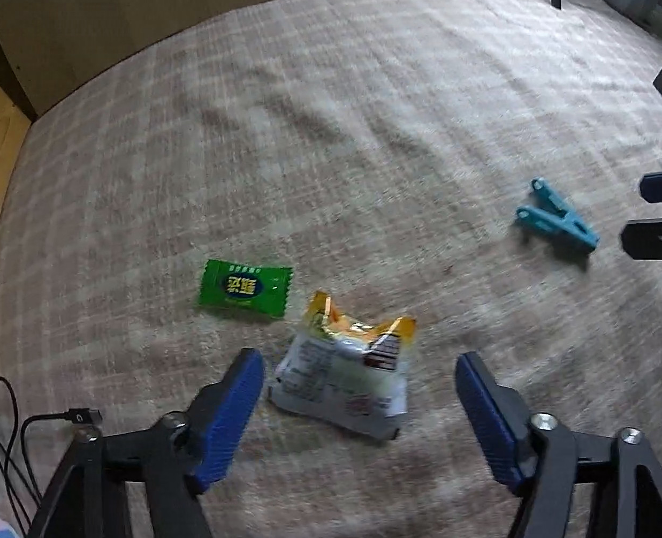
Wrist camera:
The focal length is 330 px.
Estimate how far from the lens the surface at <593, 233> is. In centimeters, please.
The surface at <593, 233> sits about 15.3 centimeters away.
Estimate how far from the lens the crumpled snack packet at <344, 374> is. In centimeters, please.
The crumpled snack packet at <344, 374> sits about 13.1 centimeters away.
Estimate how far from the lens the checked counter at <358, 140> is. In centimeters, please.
The checked counter at <358, 140> sits about 18.8 centimeters away.
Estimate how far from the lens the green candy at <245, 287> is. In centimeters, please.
The green candy at <245, 287> sits about 15.9 centimeters away.
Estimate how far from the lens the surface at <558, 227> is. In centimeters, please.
The surface at <558, 227> sits about 14.8 centimeters away.
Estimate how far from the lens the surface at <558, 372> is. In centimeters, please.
The surface at <558, 372> sits about 13.2 centimeters away.
